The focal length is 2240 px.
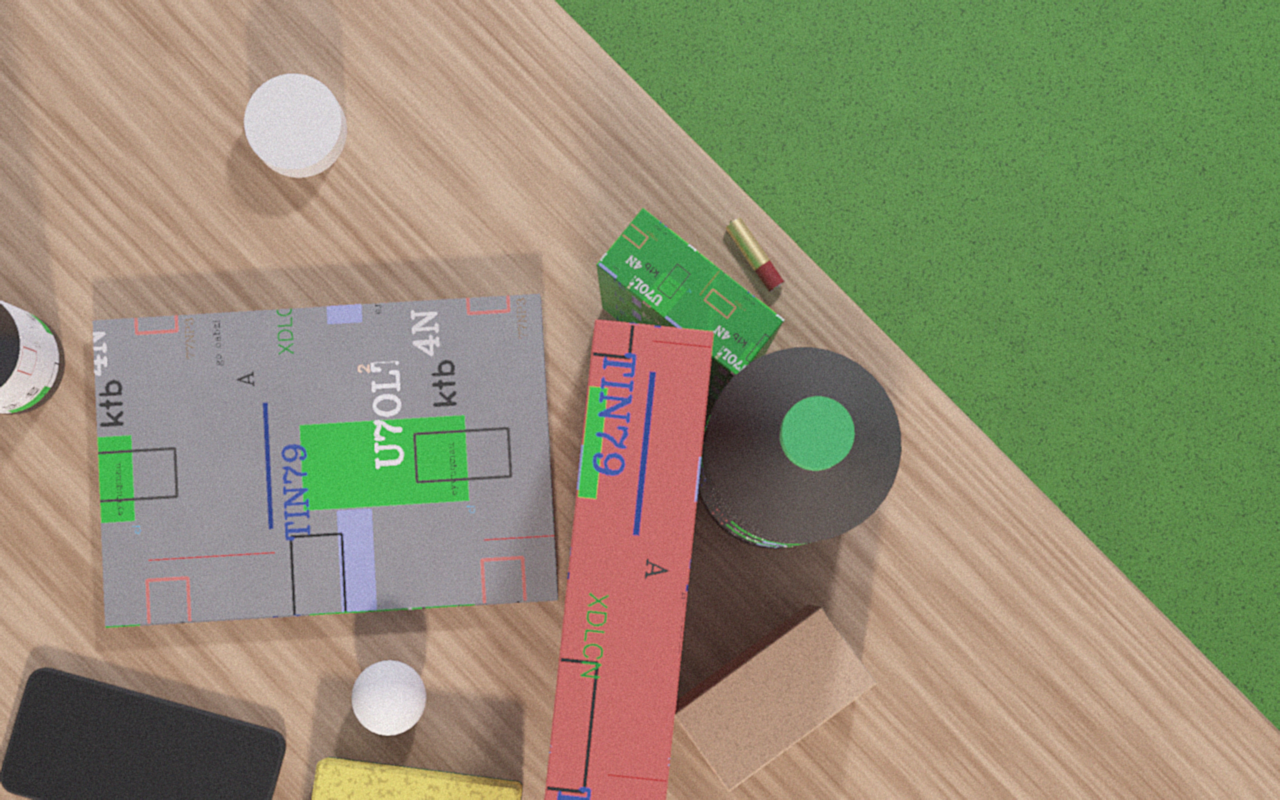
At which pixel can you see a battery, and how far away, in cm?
(754, 254), 124.0 cm

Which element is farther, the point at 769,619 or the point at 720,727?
the point at 769,619

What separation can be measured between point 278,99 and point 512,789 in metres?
0.397

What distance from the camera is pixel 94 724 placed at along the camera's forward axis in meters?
1.221

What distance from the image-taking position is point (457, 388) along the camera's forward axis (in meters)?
1.232

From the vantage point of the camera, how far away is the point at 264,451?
48.39 inches

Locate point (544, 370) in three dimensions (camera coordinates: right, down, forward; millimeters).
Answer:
(-53, -16, 1233)

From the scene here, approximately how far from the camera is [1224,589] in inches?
79.56

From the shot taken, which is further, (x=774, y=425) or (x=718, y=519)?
(x=718, y=519)

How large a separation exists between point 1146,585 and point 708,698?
978 millimetres

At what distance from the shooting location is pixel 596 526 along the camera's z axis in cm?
95.4

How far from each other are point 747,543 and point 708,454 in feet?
0.751

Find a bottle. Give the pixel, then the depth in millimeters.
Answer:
(798, 449), 930 millimeters

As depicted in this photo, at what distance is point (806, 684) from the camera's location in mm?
1139

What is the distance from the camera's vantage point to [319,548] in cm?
122.5

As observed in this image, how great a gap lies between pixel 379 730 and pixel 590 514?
0.302m

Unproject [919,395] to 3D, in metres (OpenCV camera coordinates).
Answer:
(0.155, -0.002, 1.244)

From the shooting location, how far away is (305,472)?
1.228 metres

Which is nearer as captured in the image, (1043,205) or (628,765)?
(628,765)
